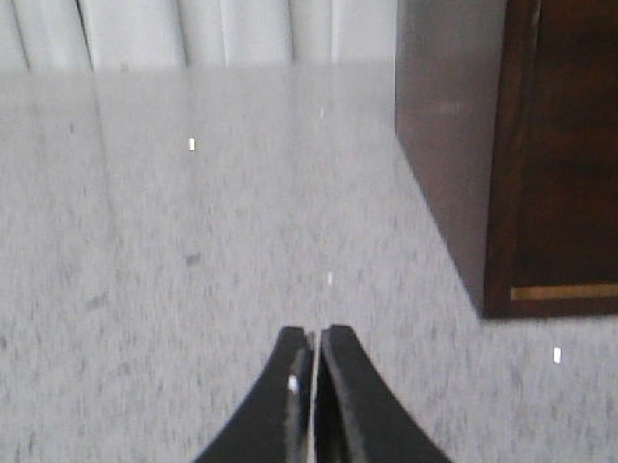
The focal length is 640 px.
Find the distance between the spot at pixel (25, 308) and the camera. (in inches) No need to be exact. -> 12 in
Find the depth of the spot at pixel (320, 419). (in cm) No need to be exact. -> 10 cm
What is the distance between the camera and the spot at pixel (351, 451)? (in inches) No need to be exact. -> 3 in
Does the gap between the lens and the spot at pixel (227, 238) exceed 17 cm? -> yes
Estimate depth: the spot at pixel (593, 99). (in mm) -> 234 mm
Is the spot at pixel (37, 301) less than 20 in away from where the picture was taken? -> yes
